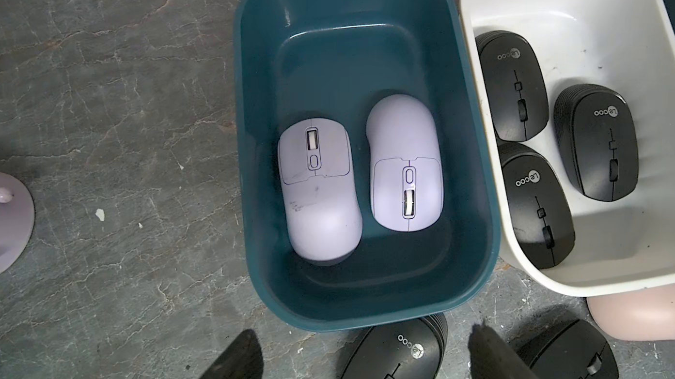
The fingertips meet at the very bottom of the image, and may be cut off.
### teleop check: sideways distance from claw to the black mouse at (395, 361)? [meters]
right 0.020 m

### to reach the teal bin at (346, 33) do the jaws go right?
no

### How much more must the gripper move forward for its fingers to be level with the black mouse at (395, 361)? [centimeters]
about 8.4 cm

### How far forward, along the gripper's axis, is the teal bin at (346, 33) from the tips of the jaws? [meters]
about 0.261 m

